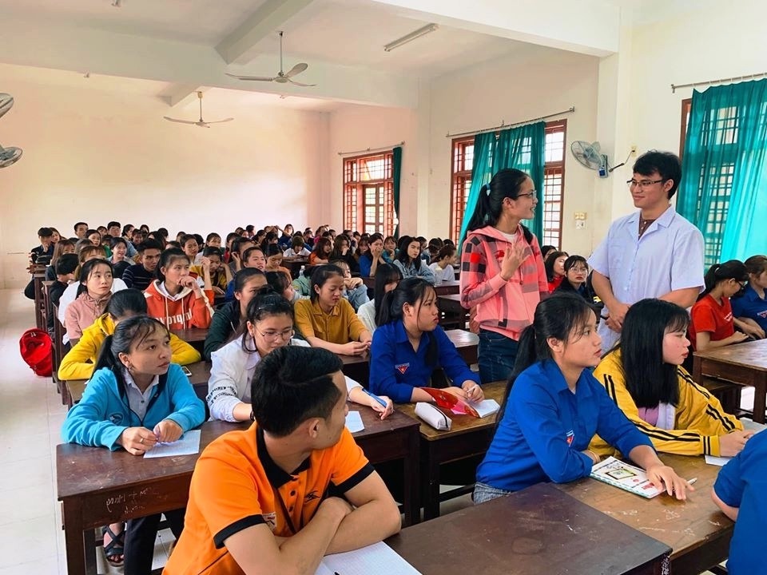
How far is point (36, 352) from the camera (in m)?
4.63
